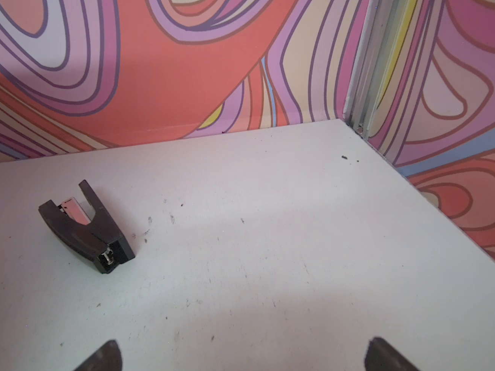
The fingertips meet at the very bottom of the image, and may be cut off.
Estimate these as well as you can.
- Tell me the sideways distance I'd have to cover to line up with the black clip @ x=96, y=239. Reply in plain English.
- My estimate is 133 millimetres left.
- What's the along-axis gap between the gripper tips and the black clip @ x=96, y=239? Reply in plain English.
- Roughly 122 millimetres.
